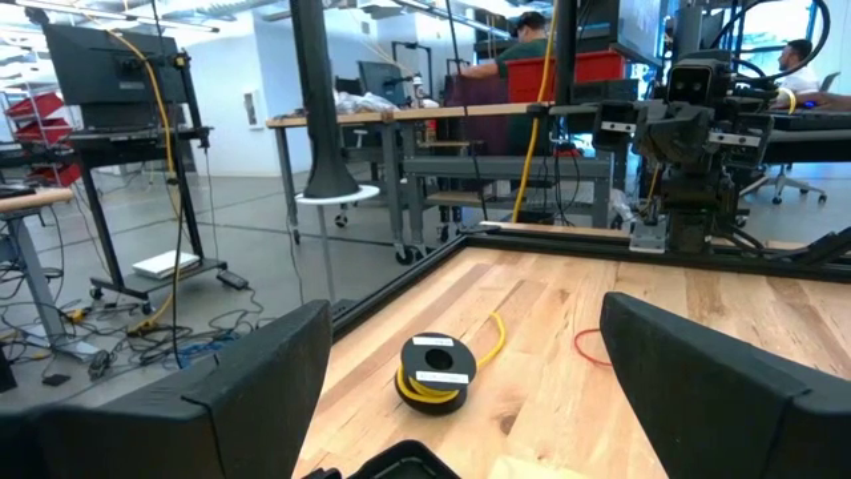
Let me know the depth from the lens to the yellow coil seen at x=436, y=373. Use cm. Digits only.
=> 36.7
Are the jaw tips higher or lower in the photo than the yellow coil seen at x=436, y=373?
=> higher
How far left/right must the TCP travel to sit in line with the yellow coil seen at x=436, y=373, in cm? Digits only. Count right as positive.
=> -0.4
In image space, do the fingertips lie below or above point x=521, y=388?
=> above
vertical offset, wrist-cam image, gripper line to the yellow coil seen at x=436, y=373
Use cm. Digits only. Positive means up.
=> -17.3
